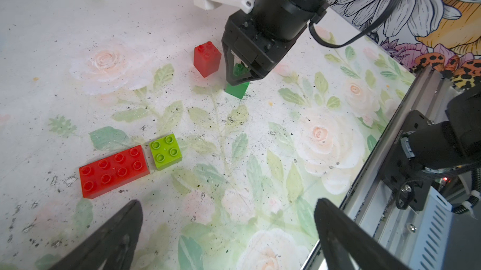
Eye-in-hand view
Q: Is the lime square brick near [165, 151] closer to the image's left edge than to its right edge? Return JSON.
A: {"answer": "yes"}
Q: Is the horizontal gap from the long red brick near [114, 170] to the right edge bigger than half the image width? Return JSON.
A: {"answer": "yes"}
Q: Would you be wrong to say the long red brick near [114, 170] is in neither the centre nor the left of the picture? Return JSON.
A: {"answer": "yes"}
